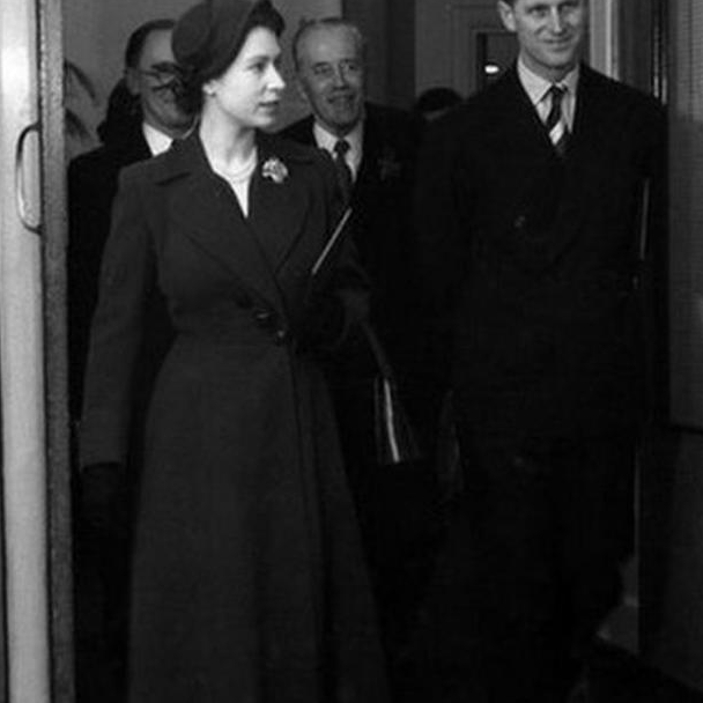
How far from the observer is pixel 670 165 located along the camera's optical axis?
5.74m

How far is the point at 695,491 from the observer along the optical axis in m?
5.63

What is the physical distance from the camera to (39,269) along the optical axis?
543 centimetres

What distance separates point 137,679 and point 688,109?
6.92ft

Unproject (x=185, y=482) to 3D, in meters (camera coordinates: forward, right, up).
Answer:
(4.39, -0.30, -0.24)

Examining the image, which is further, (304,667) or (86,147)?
(86,147)

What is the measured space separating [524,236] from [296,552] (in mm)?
945

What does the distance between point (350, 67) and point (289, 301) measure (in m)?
1.50

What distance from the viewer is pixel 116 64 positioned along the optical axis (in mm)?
9434

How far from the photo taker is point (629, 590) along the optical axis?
6803 mm

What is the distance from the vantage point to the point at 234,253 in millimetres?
4364

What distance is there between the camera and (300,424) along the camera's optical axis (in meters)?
4.41

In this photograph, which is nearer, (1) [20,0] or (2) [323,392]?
(2) [323,392]

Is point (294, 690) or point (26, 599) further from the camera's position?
point (26, 599)

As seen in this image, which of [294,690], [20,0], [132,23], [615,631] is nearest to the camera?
[294,690]

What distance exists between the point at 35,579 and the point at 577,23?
5.82 ft

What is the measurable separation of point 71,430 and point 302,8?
4.36 m

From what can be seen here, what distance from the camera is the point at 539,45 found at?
4932 mm

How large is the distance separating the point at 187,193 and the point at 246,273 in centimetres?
18

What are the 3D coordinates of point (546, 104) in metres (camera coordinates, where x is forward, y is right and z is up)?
(5.00, 0.40, 0.51)

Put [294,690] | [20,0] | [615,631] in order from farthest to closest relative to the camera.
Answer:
1. [615,631]
2. [20,0]
3. [294,690]

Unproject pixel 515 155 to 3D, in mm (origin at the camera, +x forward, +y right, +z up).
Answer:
(4964, 337, 405)

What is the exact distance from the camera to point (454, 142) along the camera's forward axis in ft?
16.4
